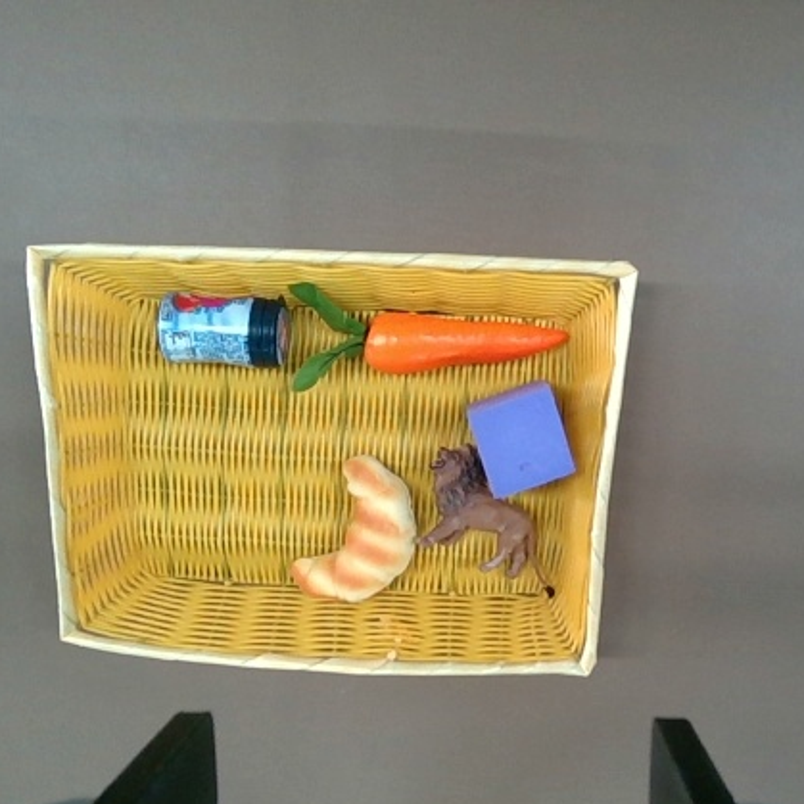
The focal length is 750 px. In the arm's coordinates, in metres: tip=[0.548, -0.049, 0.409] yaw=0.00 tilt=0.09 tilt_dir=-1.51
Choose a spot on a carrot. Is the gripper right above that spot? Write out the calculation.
Carrot: at (402, 344)
Going straight down, the gripper lands at: (467, 435)
Offset right in the picture: about -0.043 m
Offset up in the picture: about 0.069 m
Picture right, in the arm's axes = (cos(yaw), sin(yaw)) = (cos(0.00), sin(0.00)) = (1.000, 0.000)
Picture up, in the arm's axes = (-sin(yaw), cos(yaw)) = (0.000, 1.000)
Move = offset right * picture right + offset up * picture up = -0.043 * (1.000, 0.000) + 0.069 * (0.000, 1.000) = (-0.043, 0.069) m
Goal = tip + move = (0.548, -0.049) + (-0.043, 0.069) = (0.505, 0.020) m
Distance to move = sqrt((-0.043)^2 + 0.069^2) = 0.081 m
Lined up (within 0.02 m)? 0.081 >= 0.02, so no
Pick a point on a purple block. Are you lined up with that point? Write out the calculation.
Purple block: at (517, 423)
Going straight down, the gripper lands at: (467, 435)
Offset right in the picture: about 0.035 m
Offset up in the picture: about 0.017 m
Picture right, in the arm's axes = (cos(yaw), sin(yaw)) = (cos(0.00), sin(0.00)) = (1.000, 0.000)
Picture up, in the arm's axes = (-sin(yaw), cos(yaw)) = (0.000, 1.000)
Move = offset right * picture right + offset up * picture up = 0.035 * (1.000, 0.000) + 0.017 * (0.000, 1.000) = (0.035, 0.017) m
Goal = tip + move = (0.548, -0.049) + (0.035, 0.017) = (0.583, -0.032) m
Distance to move = sqrt(0.035^2 + 0.017^2) = 0.039 m
Lined up (within 0.02 m)? 0.039 >= 0.02, so no
